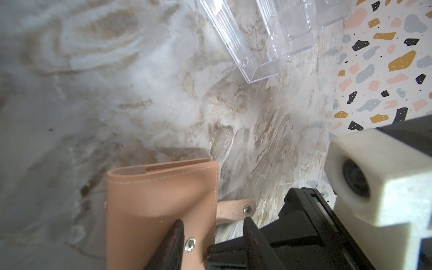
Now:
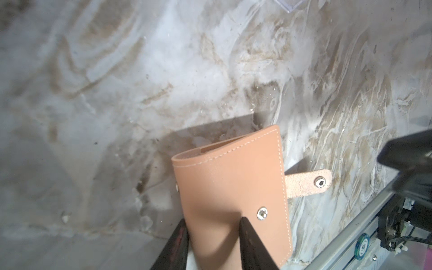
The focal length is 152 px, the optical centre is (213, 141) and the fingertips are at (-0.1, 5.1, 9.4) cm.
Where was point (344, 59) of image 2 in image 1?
[275, 126]
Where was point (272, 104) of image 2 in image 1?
[226, 143]
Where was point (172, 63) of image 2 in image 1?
[157, 83]
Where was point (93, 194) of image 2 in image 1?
[21, 187]
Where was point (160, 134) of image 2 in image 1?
[126, 141]
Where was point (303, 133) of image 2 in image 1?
[243, 172]
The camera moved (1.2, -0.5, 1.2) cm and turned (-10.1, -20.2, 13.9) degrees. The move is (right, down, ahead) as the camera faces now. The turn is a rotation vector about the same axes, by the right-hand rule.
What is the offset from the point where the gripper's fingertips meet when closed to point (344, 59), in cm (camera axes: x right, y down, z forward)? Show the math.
Match in image 1: (275, 126)
Lens distortion: small
Without the rotation = (275, 126) rotated by (10.1, 20.2, -13.9) degrees = (345, 64)
Parallax in y = 64 - 59 = 5 px, too small to triangulate
Depth by eye ~ 15.5 cm
Right of the camera ~ 13.4 cm
Down from the camera ~ -7.9 cm
From the fingertips = (right, down, depth) - fingertips = (13.4, -7.9, 15.5) - (-0.1, 5.1, 9.4) = (13.5, -13.0, 6.1) cm
Between the fingers? no
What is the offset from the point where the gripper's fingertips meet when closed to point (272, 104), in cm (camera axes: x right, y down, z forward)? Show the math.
Match in image 1: (226, 143)
Lens distortion: small
Without the rotation = (226, 143) rotated by (10.1, 20.2, -13.9) degrees = (281, 104)
Parallax in x = 281 - 272 = 9 px, too small to triangulate
Depth by eye ~ 11.9 cm
Right of the camera ~ 4.6 cm
Down from the camera ~ -2.7 cm
From the fingertips = (right, down, depth) - fingertips = (4.6, -2.7, 11.9) - (-0.1, 5.1, 9.4) = (4.7, -7.8, 2.5) cm
Between the fingers? no
